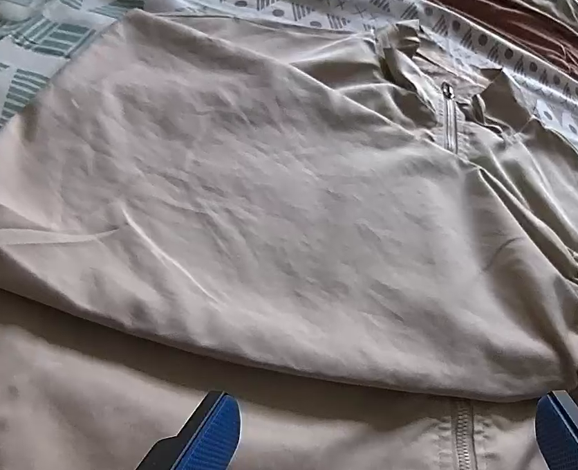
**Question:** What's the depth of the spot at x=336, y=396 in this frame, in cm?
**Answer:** 18.6

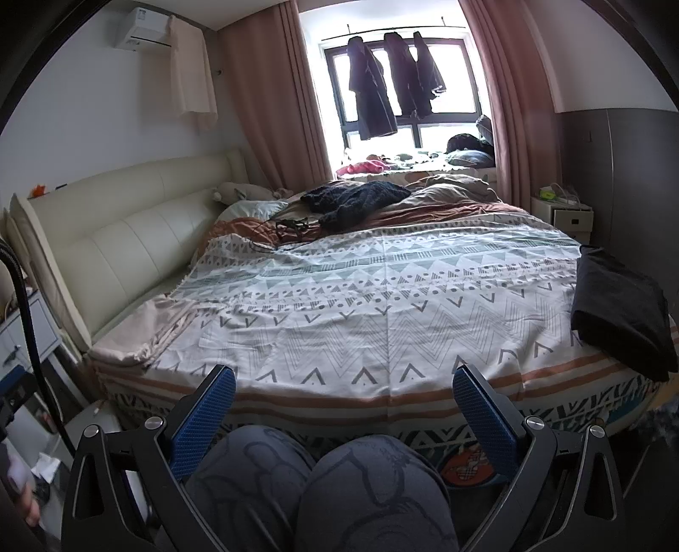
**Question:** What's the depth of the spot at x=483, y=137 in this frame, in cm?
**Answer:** 165.6

